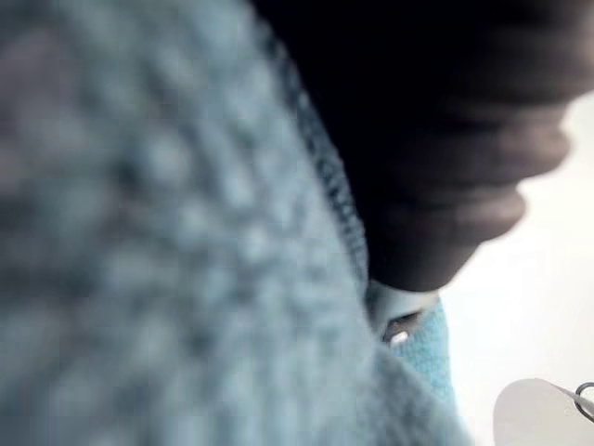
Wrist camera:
depth to pixel (x=208, y=284) (mm) = 67
farther from lens, pixel (x=282, y=66) or pixel (x=187, y=100) = pixel (x=282, y=66)
pixel (x=243, y=138) range from camera (mm) = 76
depth to pixel (x=77, y=279) (mm) = 76
range to pixel (x=264, y=303) (mm) = 74
viewer distance to pixel (x=536, y=117) (mm) = 78
range pixel (x=208, y=284) to pixel (x=243, y=138) (mm) = 39
